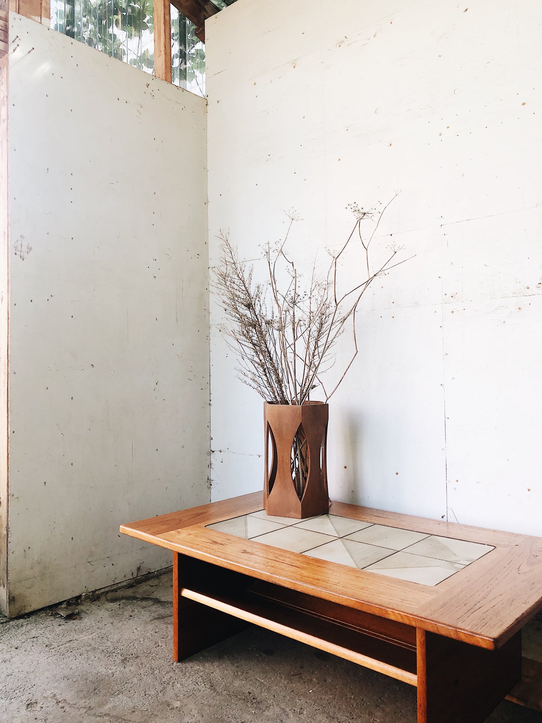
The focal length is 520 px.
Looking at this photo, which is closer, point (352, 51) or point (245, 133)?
point (352, 51)

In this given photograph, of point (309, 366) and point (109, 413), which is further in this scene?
point (109, 413)

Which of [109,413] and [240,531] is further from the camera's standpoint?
[109,413]

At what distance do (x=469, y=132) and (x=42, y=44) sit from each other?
1.95 m

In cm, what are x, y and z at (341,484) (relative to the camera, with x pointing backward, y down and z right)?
(-245, 58, 33)

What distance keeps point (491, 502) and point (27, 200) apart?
233 cm

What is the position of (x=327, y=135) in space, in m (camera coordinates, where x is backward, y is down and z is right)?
(-2.55, -1.11, 0.28)

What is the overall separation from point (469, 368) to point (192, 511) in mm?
1267

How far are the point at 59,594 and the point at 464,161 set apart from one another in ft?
8.48

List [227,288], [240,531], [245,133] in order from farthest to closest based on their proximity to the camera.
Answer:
[245,133], [227,288], [240,531]

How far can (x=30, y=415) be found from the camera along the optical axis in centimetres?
231

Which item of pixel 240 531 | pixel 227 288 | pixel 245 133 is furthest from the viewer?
pixel 245 133

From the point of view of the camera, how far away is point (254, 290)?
2.81 m

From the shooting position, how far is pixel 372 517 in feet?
6.75

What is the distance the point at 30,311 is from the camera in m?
2.32

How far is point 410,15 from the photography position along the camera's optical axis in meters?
2.24

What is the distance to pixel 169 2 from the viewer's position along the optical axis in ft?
9.87

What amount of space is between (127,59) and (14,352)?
5.67 feet

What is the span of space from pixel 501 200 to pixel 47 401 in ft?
6.88

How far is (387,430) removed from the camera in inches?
90.5

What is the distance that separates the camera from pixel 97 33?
269cm

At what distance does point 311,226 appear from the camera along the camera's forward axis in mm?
2596

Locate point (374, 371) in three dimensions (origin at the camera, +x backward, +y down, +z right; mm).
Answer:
(-2340, 44, 468)
